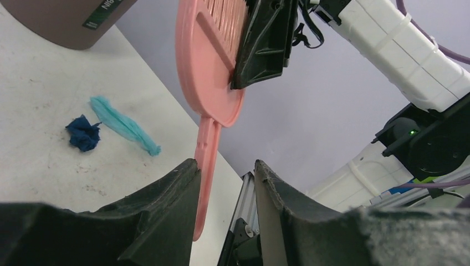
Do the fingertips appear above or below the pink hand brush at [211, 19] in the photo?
Below
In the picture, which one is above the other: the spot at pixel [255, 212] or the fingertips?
The fingertips
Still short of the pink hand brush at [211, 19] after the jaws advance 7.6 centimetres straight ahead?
Nope
